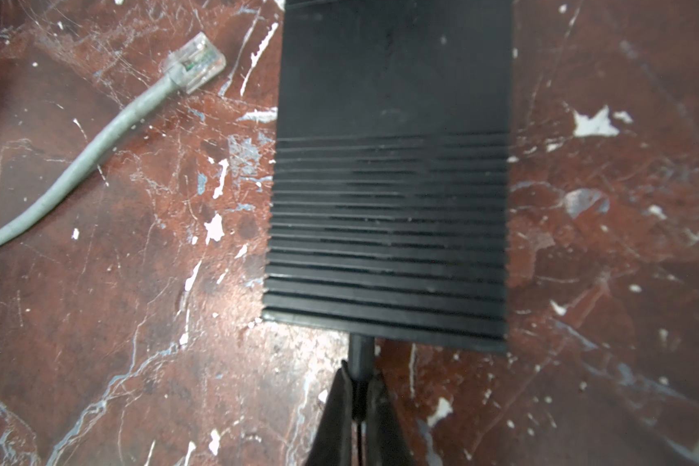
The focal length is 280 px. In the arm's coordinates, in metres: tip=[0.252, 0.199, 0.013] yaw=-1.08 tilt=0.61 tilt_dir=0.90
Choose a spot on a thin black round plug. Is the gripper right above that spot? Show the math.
Thin black round plug: at (361, 351)
Going straight down, the gripper lands at: (357, 372)
Error right in the picture ≈ 0.006 m
Error up in the picture ≈ 0.013 m
Picture right, in the arm's axes = (cos(yaw), sin(yaw)) = (cos(-1.08), sin(-1.08)) = (0.471, -0.882)
Picture up, in the arm's axes = (-sin(yaw), cos(yaw)) = (0.882, 0.471)
Move = error right × picture right + error up × picture up = 0.006 × (0.471, -0.882) + 0.013 × (0.882, 0.471) = (0.014, 0.001) m
Target = tip + move = (0.252, 0.199) + (0.014, 0.001) = (0.266, 0.200) m
Distance to move = √(0.014² + 0.001²) = 0.014 m
Lined up (within 0.02 m)? 0.014 < 0.02, so yes
